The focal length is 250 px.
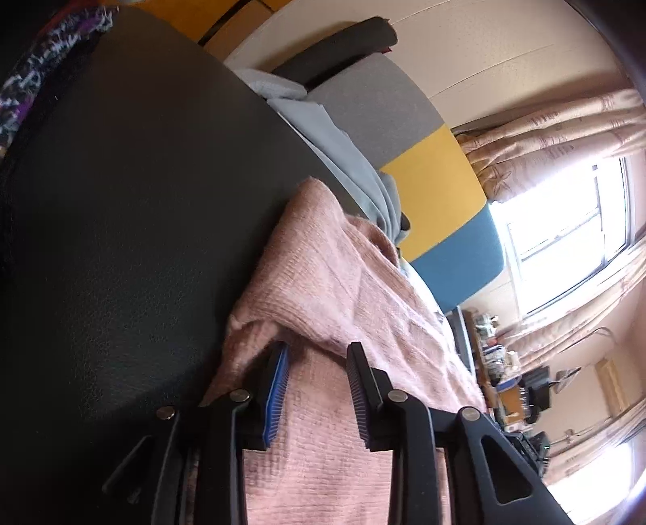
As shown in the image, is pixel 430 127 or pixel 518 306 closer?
pixel 430 127

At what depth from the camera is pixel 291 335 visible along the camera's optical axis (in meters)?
0.130

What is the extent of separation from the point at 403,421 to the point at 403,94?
0.972 meters

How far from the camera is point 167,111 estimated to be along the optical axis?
137mm

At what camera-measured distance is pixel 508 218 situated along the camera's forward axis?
1.079 meters

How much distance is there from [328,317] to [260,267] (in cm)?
4.7

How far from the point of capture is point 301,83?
689 millimetres

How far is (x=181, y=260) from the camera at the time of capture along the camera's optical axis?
11.0 centimetres

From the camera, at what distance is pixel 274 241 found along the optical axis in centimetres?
15.2

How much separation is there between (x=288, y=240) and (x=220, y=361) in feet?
0.274

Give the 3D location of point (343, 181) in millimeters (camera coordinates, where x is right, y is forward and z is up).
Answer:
(62, 567, 238)

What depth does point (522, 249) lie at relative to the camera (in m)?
1.159

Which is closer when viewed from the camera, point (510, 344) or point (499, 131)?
point (499, 131)

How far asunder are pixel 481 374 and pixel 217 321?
1472 mm

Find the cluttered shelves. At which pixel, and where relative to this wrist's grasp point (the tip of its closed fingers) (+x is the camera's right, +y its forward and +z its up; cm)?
(501, 363), offset (116.0, 105.8, -48.9)

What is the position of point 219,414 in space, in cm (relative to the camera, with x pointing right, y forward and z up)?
(-3.2, 6.7, -4.4)

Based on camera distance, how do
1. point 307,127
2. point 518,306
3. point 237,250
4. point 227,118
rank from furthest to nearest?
point 518,306 → point 307,127 → point 227,118 → point 237,250

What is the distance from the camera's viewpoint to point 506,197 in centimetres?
81.3
